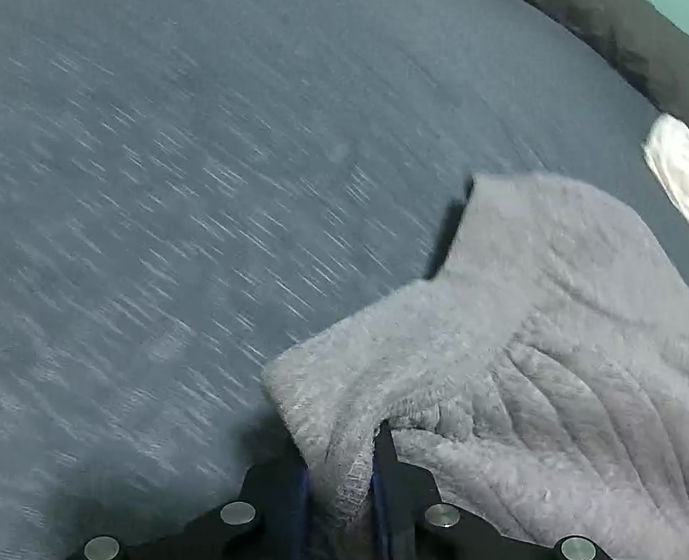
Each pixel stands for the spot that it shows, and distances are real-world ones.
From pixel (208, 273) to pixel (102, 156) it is 3 inches.
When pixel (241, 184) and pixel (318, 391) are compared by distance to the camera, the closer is pixel (318, 391).
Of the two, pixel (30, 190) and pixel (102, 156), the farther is pixel (102, 156).
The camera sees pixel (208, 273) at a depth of 7 inches.
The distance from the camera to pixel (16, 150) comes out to 7 inches.
